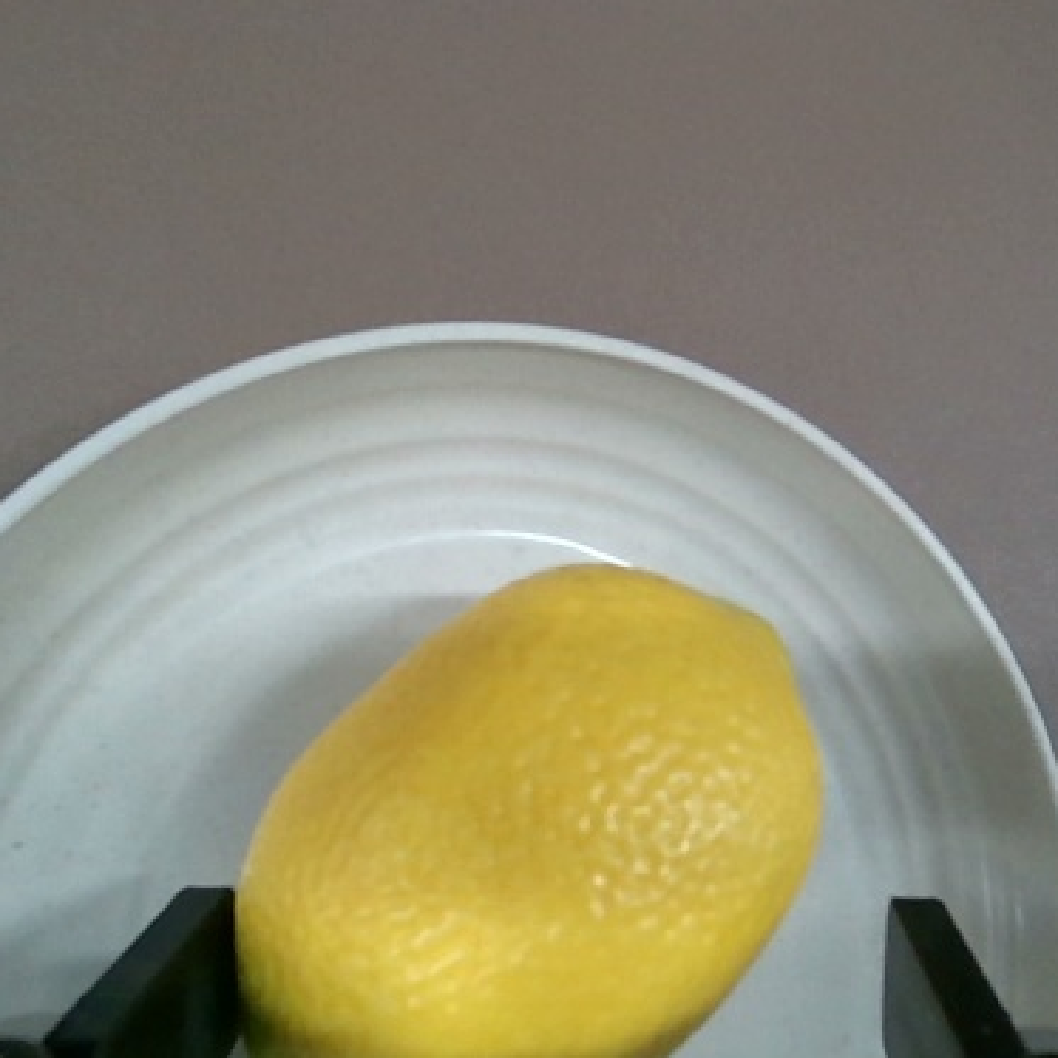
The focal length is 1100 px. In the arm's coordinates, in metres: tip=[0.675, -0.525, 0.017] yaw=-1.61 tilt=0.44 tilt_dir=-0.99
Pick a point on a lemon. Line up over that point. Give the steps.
Lemon: pixel (540, 863)
Going straight down, the gripper lands at: (563, 949)
Gap right in the image ≈ -0.017 m
Gap up in the image ≈ 0.019 m
Image right, in the arm's axes = (cos(yaw), sin(yaw)) = (cos(-1.61), sin(-1.61)) = (-0.039, -0.999)
Image up, in the arm's axes = (-sin(yaw), cos(yaw)) = (0.999, -0.039)
Move = gap right * image right + gap up * image up = -0.017 * (-0.039, -0.999) + 0.019 * (0.999, -0.039) = (0.020, 0.016) m
Target = tip + move = (0.675, -0.525) + (0.020, 0.016) = (0.695, -0.509) m
Distance to move = sqrt(0.020^2 + 0.016^2) = 0.026 m
Lined up to begin with (within 0.02 m)? 0.026 >= 0.02, so no
